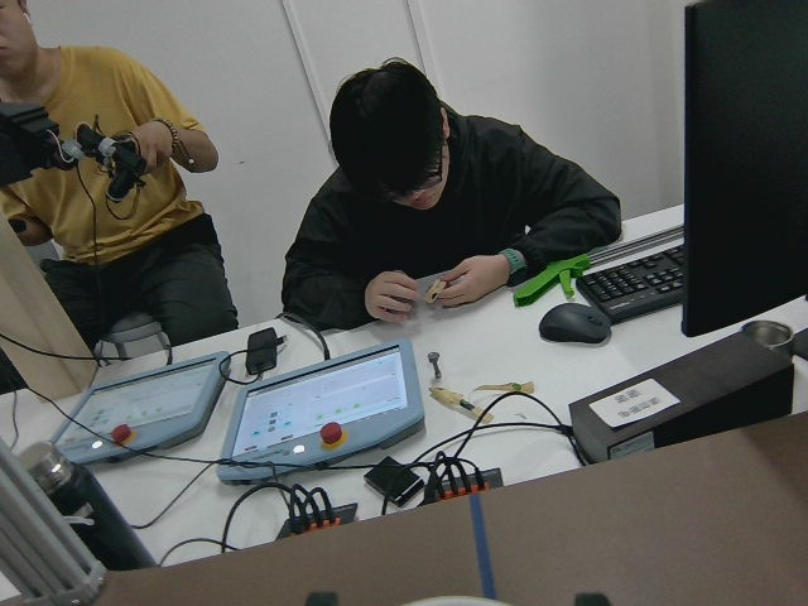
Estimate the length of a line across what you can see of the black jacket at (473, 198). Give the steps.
Actual span ≈ 60.6 cm
Edges: (289, 250), (581, 168)
Apparent span = √((581 - 289)² + (250 - 168)²) = 303 px
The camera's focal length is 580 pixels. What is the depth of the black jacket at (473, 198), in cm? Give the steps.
Depth = focal length · actual span / apparent span = 580 · 60.6 / 303 = 116.0 cm
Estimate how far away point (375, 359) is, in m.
0.923
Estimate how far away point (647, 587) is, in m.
0.422
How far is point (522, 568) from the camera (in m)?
0.464
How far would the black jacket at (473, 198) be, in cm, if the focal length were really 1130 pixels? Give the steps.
Depth = focal length · actual span / apparent span = 1130 · 60.6 / 303 = 226.0 cm
